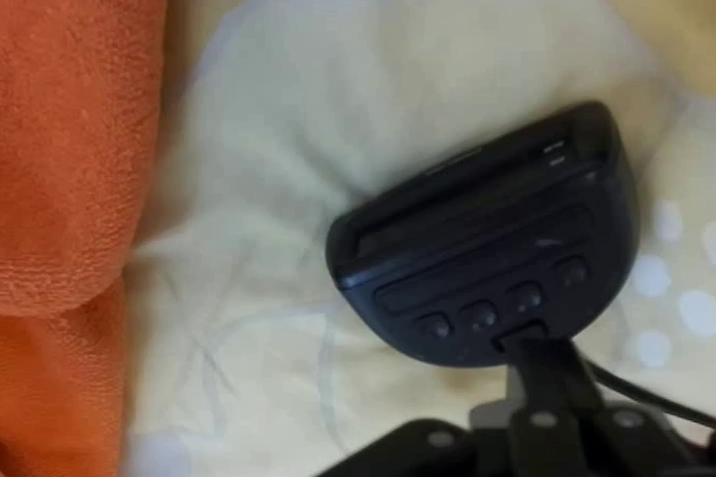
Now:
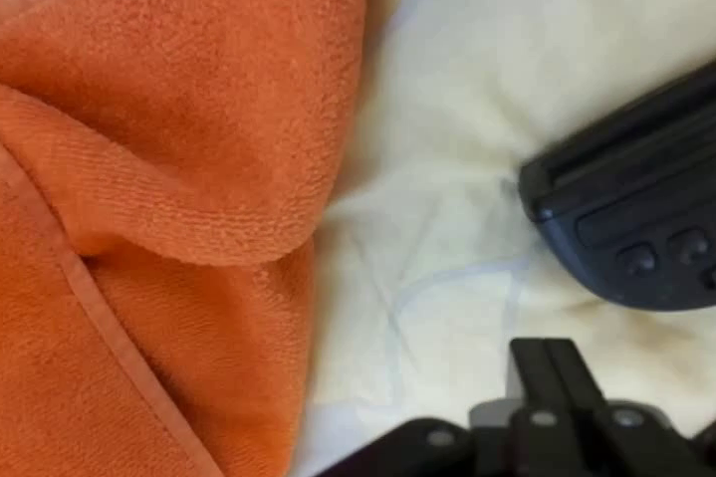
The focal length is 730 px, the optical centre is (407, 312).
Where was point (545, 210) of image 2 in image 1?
[346, 278]
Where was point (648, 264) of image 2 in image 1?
[443, 331]
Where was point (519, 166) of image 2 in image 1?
[330, 218]
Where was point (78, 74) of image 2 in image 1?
out of view
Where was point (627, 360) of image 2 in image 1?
[440, 398]
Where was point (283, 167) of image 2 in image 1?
[77, 218]
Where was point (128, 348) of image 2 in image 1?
out of view
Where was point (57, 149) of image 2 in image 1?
out of view
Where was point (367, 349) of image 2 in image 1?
[187, 382]
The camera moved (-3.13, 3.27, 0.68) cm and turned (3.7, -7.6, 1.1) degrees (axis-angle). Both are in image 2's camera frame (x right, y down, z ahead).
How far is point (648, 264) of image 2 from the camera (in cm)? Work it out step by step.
Match in image 1: (443, 331)
Lens distortion: small
Without the rotation = (443, 331) rotated by (-3.7, 7.6, -1.1) degrees = (542, 377)
Shift in y = 377 − 264 = 113 px
Pixels from centre = 377 − 312 = 65 px
Depth = (focal length × move down − pixels from centre × move ahead) ÷ shift = (730 × 3.27 − 65 × 0.68) ÷ 113 = (2387.1 − 44.2) ÷ 113 = 2342.9 ÷ 113 = 20.7 cm
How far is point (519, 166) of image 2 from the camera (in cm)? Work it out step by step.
Match in image 1: (330, 218)
Lens distortion: small
Without the rotation = (330, 218) rotated by (-3.7, 7.6, -1.1) degrees = (426, 267)
Shift in y = 267 − 166 = 101 px
Pixels from centre = 267 − 312 = -45 px
Depth = (focal length × move down − pixels from centre × move ahead) ÷ shift = (730 × 3.27 − (-45) × 0.68) ÷ 101 = (2387.1 − (-30.6)) ÷ 101 = 2417.7 ÷ 101 = 23.9 cm
